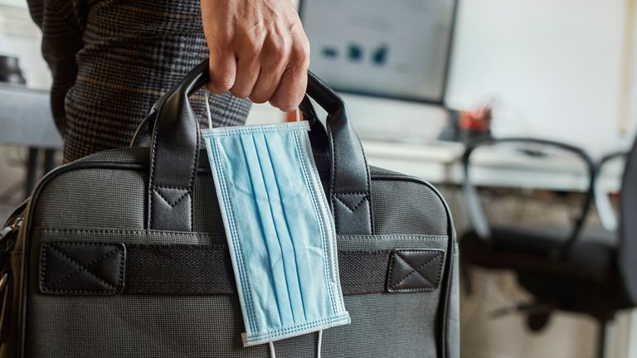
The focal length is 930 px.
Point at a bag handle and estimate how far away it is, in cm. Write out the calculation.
Position in the image: (187, 146)
Edge pixels: (150, 152), (366, 164)
Size in pixels = √((366 - 150)² + (164 - 152)²) = 216 px
Real size ≈ 17.1 cm
Distance from the camera = focal length × real size / size in pixels = 930 × 17.1 / 216 = 73.6 cm
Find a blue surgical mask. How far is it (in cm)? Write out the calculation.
Position in the image: (277, 230)
Edge pixels: (252, 126), (300, 333)
Size in pixels = √((300 - 252)² + (333 - 126)²) = 212 px
Real size ≈ 17.6 cm
Distance from the camera = focal length × real size / size in pixels = 930 × 17.6 / 212 = 77.2 cm
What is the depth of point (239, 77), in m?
0.76
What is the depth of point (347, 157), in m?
0.79
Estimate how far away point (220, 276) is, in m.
0.74
